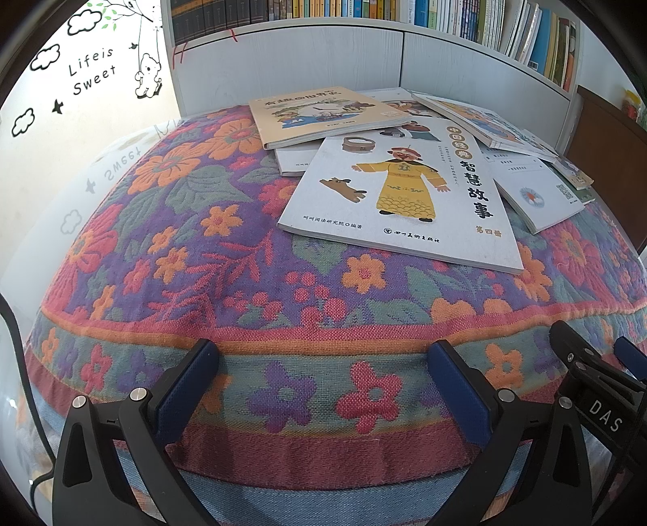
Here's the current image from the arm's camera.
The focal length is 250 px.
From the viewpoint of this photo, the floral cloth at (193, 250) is 14.1 cm away.
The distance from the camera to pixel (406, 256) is 13.9 cm.
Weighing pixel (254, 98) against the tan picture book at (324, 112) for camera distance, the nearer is the tan picture book at (324, 112).
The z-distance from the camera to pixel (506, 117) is 37.8 cm.
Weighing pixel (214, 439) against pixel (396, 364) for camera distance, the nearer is pixel (214, 439).
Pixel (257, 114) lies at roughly 27.7 cm from the camera.
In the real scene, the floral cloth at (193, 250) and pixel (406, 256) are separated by 12.9 cm, point to point.
